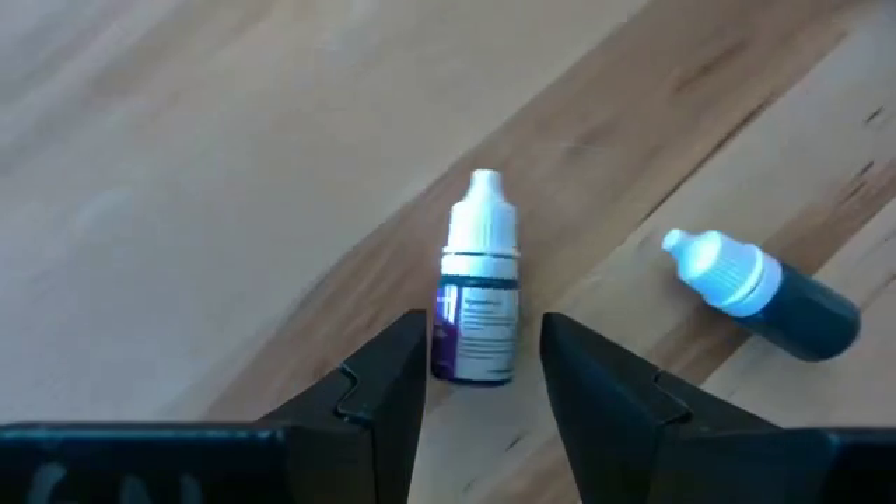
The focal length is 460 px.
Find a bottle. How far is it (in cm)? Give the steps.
Pixel: (781, 305)
Edge pixels: (666, 237), (850, 344)
Size in pixels = √((850 − 666)² + (344 − 237)²) = 213 px
True size ≈ 5.0 cm
Distance = focal length × true size / size in pixels = 460 × 5.0 / 213 = 10.8 cm
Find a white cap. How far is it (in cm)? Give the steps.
Pixel: (725, 268)
Edge pixels: (703, 298), (732, 240)
Size in pixels = √((732 − 703)² + (298 − 240)²) = 65 px
True size ≈ 1.6 cm
Distance = focal length × true size / size in pixels = 460 × 1.6 / 65 = 11.3 cm
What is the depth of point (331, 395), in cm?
6.4
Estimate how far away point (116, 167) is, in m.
0.108
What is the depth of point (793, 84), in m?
0.127
